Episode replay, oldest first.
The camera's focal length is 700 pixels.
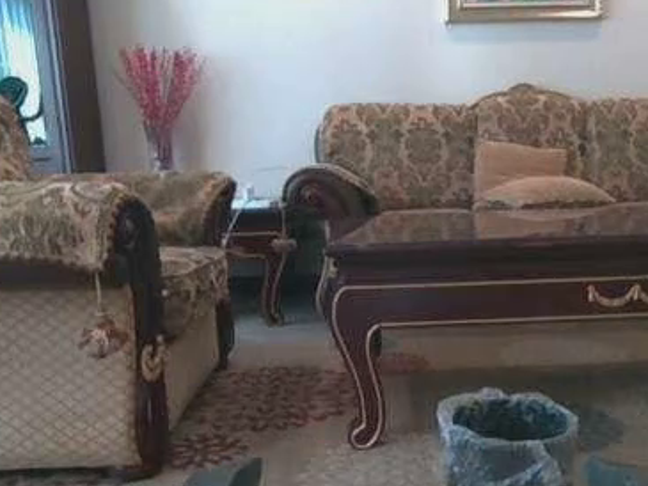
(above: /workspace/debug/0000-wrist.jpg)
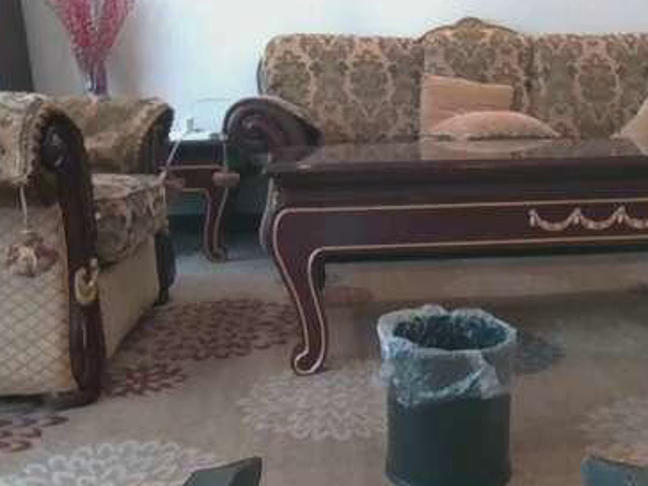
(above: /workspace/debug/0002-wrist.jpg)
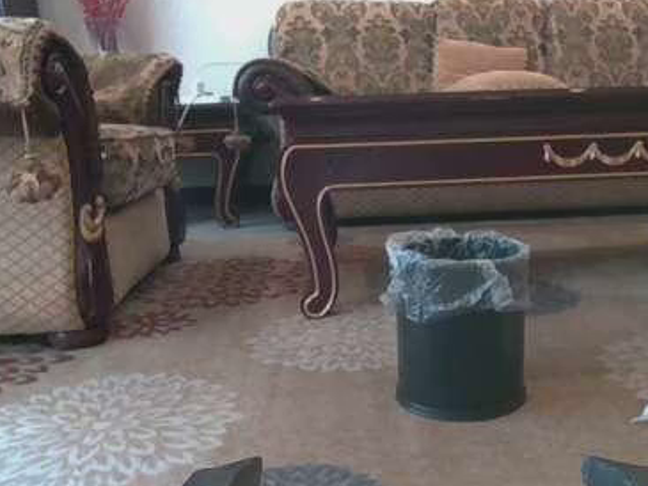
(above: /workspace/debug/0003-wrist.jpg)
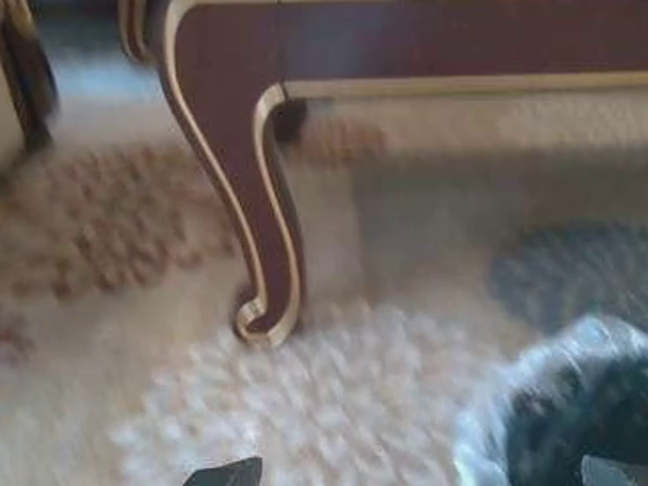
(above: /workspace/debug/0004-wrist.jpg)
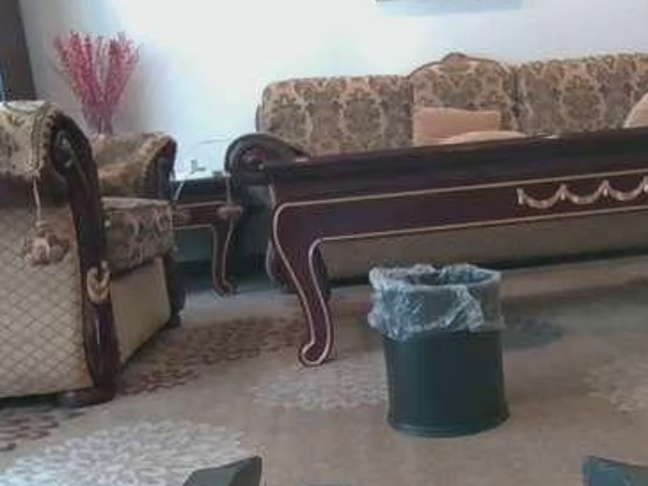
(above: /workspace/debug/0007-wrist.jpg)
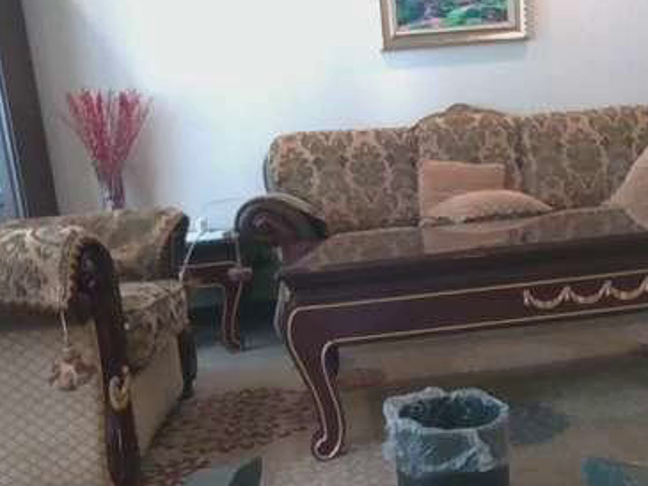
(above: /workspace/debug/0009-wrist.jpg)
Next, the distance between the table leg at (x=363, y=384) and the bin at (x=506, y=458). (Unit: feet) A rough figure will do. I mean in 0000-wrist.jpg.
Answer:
approx 2 feet
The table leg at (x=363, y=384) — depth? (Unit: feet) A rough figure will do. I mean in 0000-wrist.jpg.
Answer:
About 5 feet from the camera.
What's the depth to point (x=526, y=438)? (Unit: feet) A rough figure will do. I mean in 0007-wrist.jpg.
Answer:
Close to 4 feet.
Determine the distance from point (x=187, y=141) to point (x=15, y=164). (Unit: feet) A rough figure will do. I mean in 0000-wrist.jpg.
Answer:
approx 5 feet
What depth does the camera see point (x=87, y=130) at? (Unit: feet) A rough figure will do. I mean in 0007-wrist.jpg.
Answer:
The depth is 12 feet.
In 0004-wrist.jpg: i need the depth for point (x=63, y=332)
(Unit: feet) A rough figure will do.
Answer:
Close to 3 feet.
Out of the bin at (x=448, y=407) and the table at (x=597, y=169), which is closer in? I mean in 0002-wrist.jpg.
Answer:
Closer: the bin
